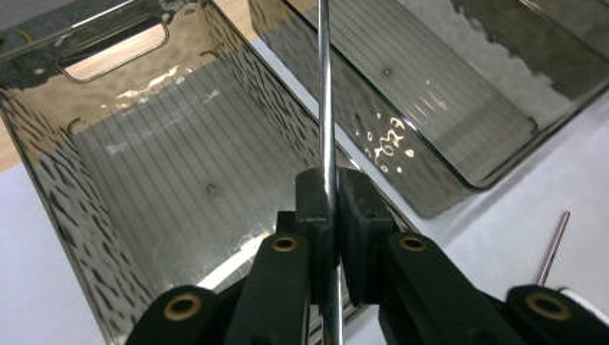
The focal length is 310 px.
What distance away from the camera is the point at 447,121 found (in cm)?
28.1

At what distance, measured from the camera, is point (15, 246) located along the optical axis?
0.232m

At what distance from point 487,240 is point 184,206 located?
0.239 metres

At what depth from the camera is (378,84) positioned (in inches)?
11.58

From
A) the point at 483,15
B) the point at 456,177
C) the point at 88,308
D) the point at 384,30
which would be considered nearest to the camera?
the point at 456,177

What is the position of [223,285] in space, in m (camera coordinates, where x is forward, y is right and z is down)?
(0.224, -0.058, 0.081)

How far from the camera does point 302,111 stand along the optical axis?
198 millimetres

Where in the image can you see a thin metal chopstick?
[326,86]

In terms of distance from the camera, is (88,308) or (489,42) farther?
(489,42)

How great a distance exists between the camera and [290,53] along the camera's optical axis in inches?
10.81

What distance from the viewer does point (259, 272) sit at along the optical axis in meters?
0.061

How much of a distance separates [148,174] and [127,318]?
12.0cm

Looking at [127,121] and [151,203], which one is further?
[127,121]

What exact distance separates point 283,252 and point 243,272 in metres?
0.174

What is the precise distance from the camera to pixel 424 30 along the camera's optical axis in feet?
1.050

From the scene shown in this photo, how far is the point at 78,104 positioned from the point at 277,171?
7.09 inches

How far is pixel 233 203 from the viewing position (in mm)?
246

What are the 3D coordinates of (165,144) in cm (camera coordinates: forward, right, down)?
(26.4, -11.8, -2.4)
